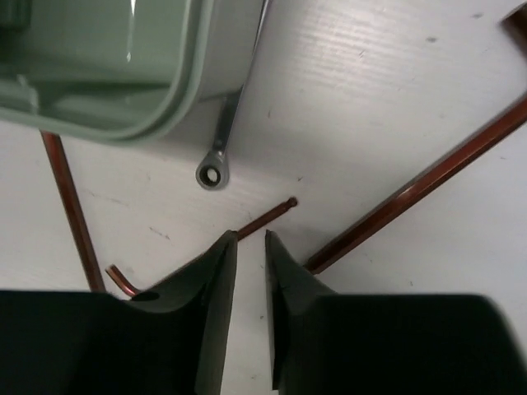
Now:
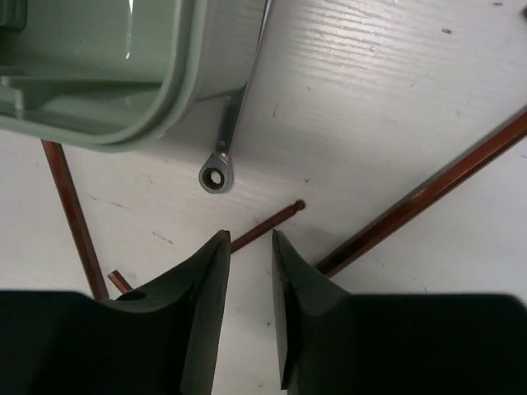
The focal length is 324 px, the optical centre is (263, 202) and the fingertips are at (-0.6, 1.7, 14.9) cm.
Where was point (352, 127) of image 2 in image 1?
[342, 128]
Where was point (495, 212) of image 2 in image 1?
[475, 212]
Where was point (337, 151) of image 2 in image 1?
[328, 150]
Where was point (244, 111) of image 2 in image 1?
[240, 112]
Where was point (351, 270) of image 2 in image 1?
[340, 265]
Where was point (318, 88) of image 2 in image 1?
[310, 91]
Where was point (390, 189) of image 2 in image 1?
[377, 188]
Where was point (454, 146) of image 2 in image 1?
[438, 147]
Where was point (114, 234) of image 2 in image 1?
[112, 229]
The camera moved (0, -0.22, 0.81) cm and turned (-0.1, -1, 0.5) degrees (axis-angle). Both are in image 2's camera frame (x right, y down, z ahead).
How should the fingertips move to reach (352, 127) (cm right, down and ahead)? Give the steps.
Match in image 1: (342, 128)
Lens distortion: small
Corrected for the turn = (342, 128) rotated by (0.1, 1, -0.5) degrees = (347, 126)
Parallax in x = 347 - 352 = -5 px, too small to triangulate
Estimated depth ≈ 17.0 cm
Right of the camera = (x - centre x) × depth / focal length = (352 - 263) × 17.0 / 324 = 4.7 cm
Down from the camera = (y - centre y) × depth / focal length = (127 - 202) × 17.0 / 324 = -3.9 cm
Offset = (right, down, depth) - fingertips = (4.7, -3.9, 17.0) - (-0.6, 1.7, 14.9) = (5.3, -5.6, 2.1) cm
Would the fingertips close on that exact spot? no
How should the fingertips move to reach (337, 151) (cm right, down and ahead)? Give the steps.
Match in image 1: (328, 150)
Lens distortion: small
Corrected for the turn = (328, 150) rotated by (0.1, 1, -0.5) degrees = (333, 149)
Parallax in x = 333 - 337 = -4 px, too small to triangulate
Estimated depth ≈ 17.5 cm
Right of the camera = (x - centre x) × depth / focal length = (337 - 263) × 17.5 / 324 = 4.0 cm
Down from the camera = (y - centre y) × depth / focal length = (151 - 202) × 17.5 / 324 = -2.8 cm
Offset = (right, down, depth) - fingertips = (4.0, -2.8, 17.5) - (-0.6, 1.7, 14.9) = (4.6, -4.5, 2.6) cm
Would the fingertips close on that exact spot? no
